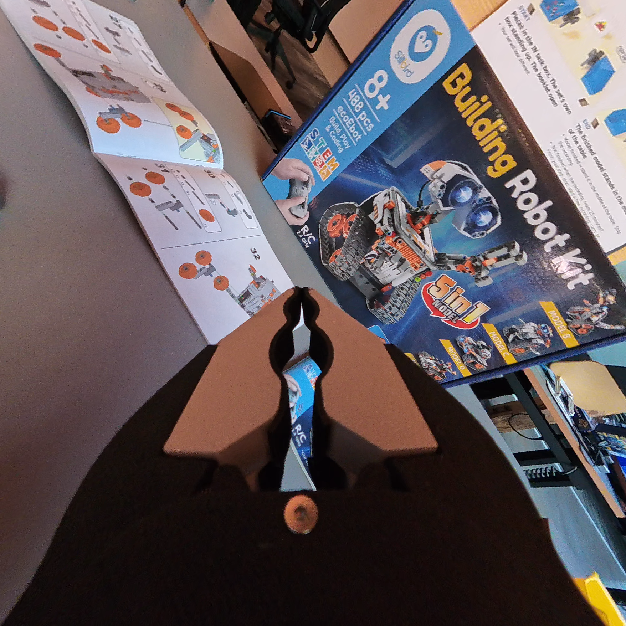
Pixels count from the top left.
Relative to the camera, is the white printed sheet seen at [586, 83] nearer than the grey table seen at [56, 305]?
no
Estimate how far from the lens the open instruction booklet seen at [171, 179] is. Measure in m.
0.236 m
The spot at pixel [440, 255] or the spot at pixel [426, 461], farther from camera?
the spot at pixel [440, 255]
Figure out whether the dark blue kit box seen at [445, 201] or the spot at pixel [183, 436] is nearer the camera.
the spot at pixel [183, 436]
Based on this photo, what's the distance between the open instruction booklet seen at [171, 179] and the white printed sheet seen at [586, 83], in m?
0.420 m
